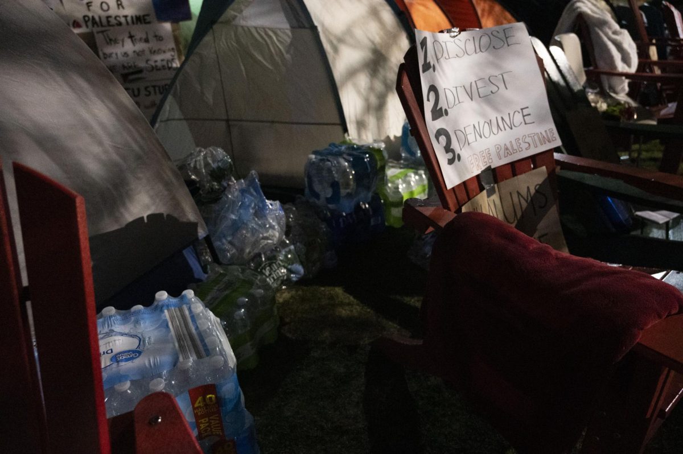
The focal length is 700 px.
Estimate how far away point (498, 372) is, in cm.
207.8
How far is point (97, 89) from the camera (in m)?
2.764
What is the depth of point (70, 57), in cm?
268.4
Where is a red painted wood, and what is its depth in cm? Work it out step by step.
Position in the image: (420, 127)
Edges: (406, 53), (449, 209)
Span in the image = √((449 - 406)² + (209 - 53)²) = 162 px
Actual span ≈ 58.7 cm
Distance from the camera = focal length × actual span / span in the image = 700 × 58.7 / 162 = 253.6 cm
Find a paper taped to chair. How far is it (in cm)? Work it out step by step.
Position in the image: (484, 99)
Edges: (468, 32), (497, 166)
Span in the image = √((497 - 468)² + (166 - 32)²) = 137 px
Actual span ≈ 53.1 cm
Distance from the camera = focal length × actual span / span in the image = 700 × 53.1 / 137 = 271.3 cm
